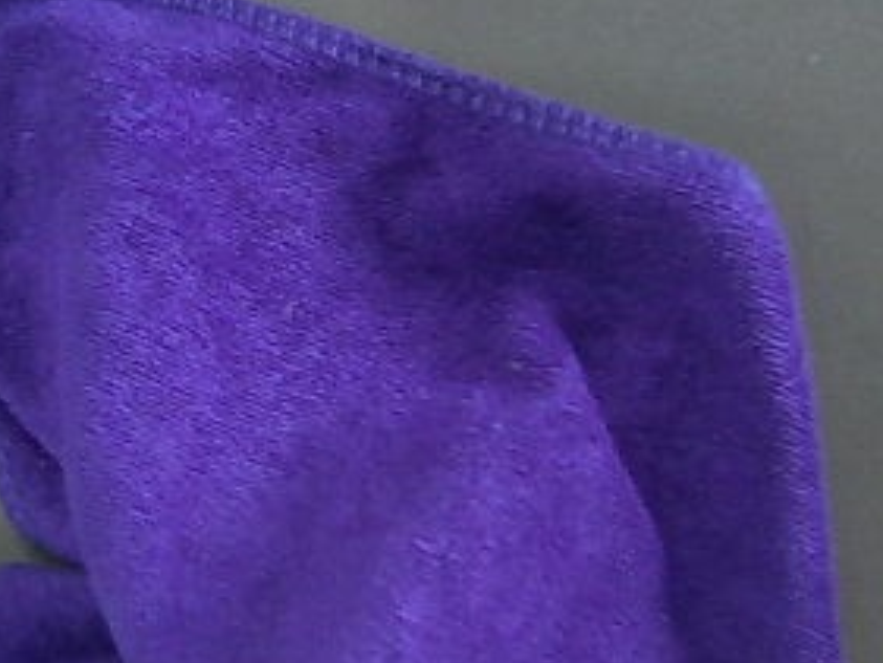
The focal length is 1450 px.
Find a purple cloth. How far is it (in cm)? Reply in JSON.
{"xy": [378, 369], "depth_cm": 25.0}
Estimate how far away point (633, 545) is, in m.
0.24
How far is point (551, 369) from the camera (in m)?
0.24
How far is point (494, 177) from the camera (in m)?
0.25
